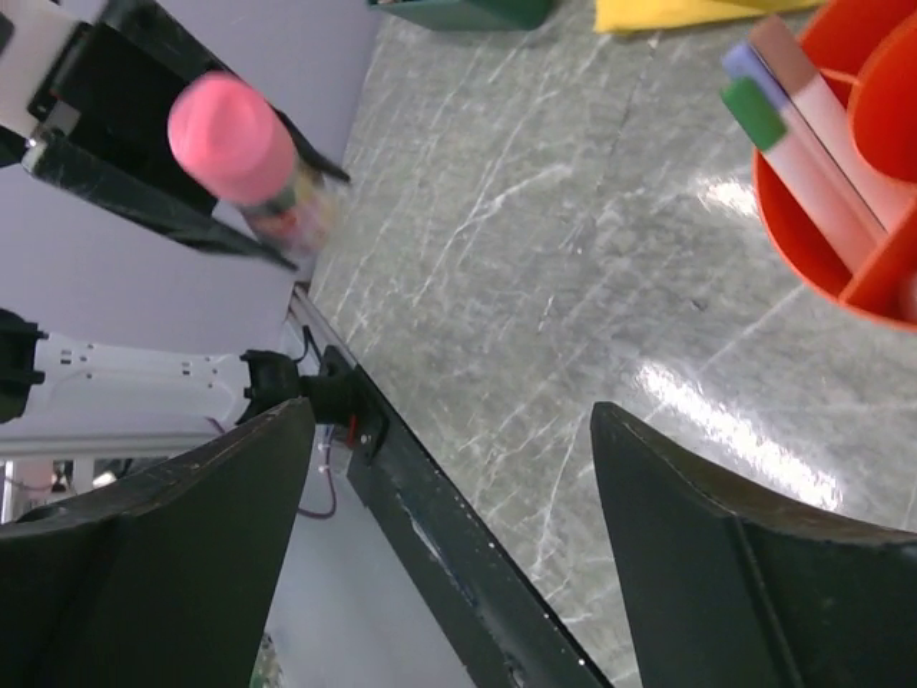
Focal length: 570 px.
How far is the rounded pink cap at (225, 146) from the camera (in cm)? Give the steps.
Actual size ~ 4.2 cm
Opposite edges: (194, 178), (268, 104)
Size in pixels = sqrt((268 - 194)**2 + (178 - 104)**2) = 105 px
Depth = focal length * actual size / size in pixels = 570 * 4.2 / 105 = 22.8 cm
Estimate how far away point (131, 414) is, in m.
0.866
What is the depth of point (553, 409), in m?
0.455
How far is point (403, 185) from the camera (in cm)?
68.1
